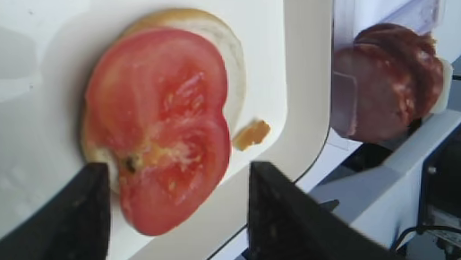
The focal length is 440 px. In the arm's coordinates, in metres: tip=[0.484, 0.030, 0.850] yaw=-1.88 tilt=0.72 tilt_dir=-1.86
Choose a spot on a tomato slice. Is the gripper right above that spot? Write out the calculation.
Tomato slice: pixel (158, 127)
Going straight down, the gripper lands at: (76, 127)
Offset right in the image ≈ 0.023 m
Offset up in the image ≈ -0.001 m
Image right, in the arm's axes = (cos(yaw), sin(yaw)) = (cos(-1.88), sin(-1.88)) = (-0.304, -0.953)
Image up, in the arm's axes = (-sin(yaw), cos(yaw)) = (0.953, -0.304)
Move = offset right · image right + offset up · image up = 0.023 · (-0.304, -0.953) + (-0.001) · (0.953, -0.304) = (-0.008, -0.022) m
Target = tip + move = (0.484, 0.030) + (-0.008, -0.022) = (0.476, 0.008) m
Length of the move = √((-0.008)² + (-0.022)²) = 0.023 m
Lined up (within 0.02 m)? 0.023 ≥ 0.02, so no
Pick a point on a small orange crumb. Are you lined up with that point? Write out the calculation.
Small orange crumb: pixel (251, 134)
Going straight down, the gripper lands at: (76, 127)
Offset right in the image ≈ 0.110 m
Offset up in the image ≈ -0.040 m
Image right, in the arm's axes = (cos(yaw), sin(yaw)) = (cos(-1.88), sin(-1.88)) = (-0.304, -0.953)
Image up, in the arm's axes = (-sin(yaw), cos(yaw)) = (0.953, -0.304)
Move = offset right · image right + offset up · image up = 0.110 · (-0.304, -0.953) + (-0.040) · (0.953, -0.304) = (-0.072, -0.093) m
Target = tip + move = (0.484, 0.030) + (-0.072, -0.093) = (0.412, -0.063) m
Length of the move = √((-0.072)² + (-0.093)²) = 0.118 m
Lined up (within 0.02 m)? 0.118 ≥ 0.02, so no
